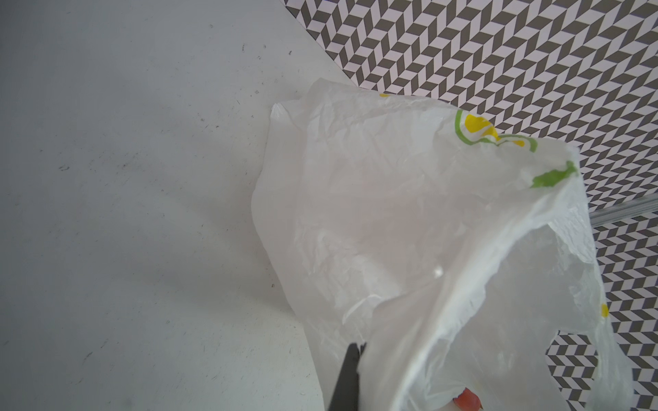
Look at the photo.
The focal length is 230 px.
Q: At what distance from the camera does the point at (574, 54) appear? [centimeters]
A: 42.4 cm
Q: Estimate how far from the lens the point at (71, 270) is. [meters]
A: 0.143 m
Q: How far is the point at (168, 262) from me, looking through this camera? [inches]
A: 6.9 in
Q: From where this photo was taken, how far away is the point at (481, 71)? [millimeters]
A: 467 mm
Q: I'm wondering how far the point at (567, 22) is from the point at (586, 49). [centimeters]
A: 7.0 cm
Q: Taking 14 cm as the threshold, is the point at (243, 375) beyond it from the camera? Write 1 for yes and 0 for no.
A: 1
